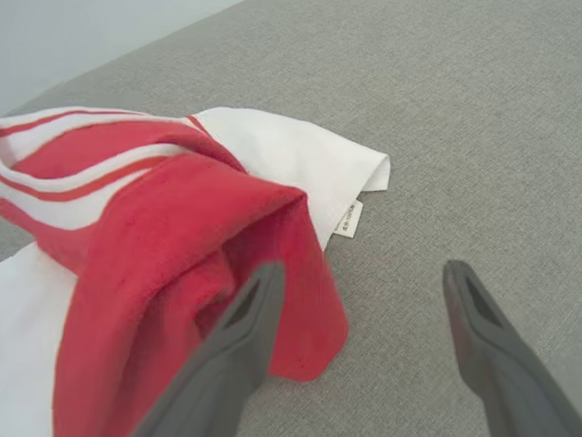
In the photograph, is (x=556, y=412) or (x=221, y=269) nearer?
(x=556, y=412)

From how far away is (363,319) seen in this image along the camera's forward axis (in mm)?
180

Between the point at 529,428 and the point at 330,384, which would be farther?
the point at 330,384

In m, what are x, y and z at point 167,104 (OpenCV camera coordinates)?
(-0.081, -0.076, 0.300)

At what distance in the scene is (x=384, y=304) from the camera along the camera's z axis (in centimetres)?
18.2

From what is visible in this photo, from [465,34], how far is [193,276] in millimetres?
304

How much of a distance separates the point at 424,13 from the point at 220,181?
302 mm

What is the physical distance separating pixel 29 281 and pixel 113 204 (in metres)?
0.129

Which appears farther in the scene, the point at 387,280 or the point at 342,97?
the point at 342,97

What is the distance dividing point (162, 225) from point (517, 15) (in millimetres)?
351

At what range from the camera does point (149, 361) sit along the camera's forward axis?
0.125 m

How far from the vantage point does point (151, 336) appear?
0.405 ft

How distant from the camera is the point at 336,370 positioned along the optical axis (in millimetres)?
167

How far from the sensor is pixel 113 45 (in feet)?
1.303

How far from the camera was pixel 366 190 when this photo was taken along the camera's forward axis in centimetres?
23.0

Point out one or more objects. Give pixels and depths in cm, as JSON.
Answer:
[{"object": "small white label", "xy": [348, 220], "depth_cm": 22.0}]

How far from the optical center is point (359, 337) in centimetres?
17.4

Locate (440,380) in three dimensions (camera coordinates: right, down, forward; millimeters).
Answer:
(64, 70, 158)
